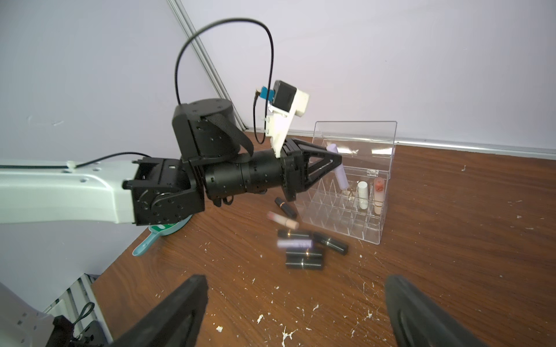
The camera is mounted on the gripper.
Looking through the wrist camera, on which side of the gripper would you find the white tube: left or right? Right.
With pixel x growing to the right, is the white tube's x-coordinate smaller or larger than the gripper's in the camera image? Larger.
